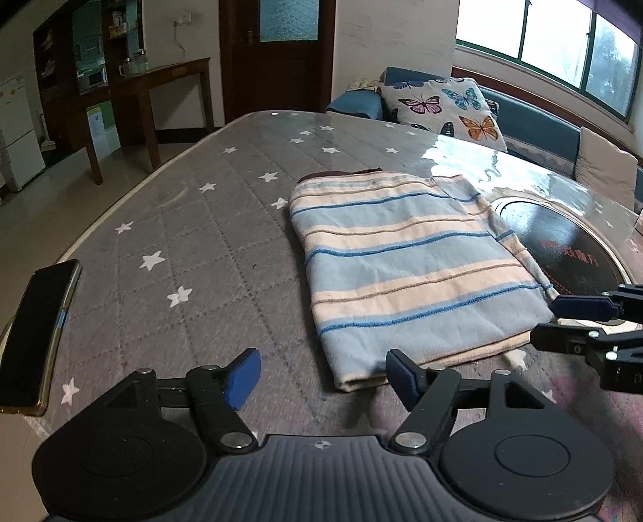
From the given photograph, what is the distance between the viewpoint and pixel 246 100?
80.01 inches

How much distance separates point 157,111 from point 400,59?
6.805 ft

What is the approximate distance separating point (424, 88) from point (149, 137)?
162.2 centimetres

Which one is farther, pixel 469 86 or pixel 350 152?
pixel 469 86

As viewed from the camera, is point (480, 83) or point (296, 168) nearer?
point (296, 168)

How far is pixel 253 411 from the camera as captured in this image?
15.7cm

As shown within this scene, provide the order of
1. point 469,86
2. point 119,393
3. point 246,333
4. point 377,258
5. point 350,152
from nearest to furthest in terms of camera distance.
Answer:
point 119,393, point 246,333, point 377,258, point 350,152, point 469,86

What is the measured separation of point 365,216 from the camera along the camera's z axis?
0.26 metres

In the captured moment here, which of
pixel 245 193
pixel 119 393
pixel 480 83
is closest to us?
pixel 119 393

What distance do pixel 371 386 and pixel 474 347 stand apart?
0.07 m

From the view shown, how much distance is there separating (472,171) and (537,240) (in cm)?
17.0

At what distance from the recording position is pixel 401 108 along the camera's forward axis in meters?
1.30

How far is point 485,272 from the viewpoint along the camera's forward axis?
20.4 cm

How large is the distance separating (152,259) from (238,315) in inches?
4.48

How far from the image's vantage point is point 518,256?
0.718ft

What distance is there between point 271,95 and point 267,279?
2299 millimetres

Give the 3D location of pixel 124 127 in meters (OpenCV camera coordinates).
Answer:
(-2.012, -1.572, 2.220)

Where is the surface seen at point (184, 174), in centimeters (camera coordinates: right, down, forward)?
(-19.2, -15.0, 36.2)

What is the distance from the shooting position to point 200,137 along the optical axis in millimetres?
2185

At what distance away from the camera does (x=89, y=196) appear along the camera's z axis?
66.01 inches

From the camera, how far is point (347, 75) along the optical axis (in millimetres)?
1618

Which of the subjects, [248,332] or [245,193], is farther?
[245,193]

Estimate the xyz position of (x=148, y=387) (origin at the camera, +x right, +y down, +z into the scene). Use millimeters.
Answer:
(-55, 33, 78)
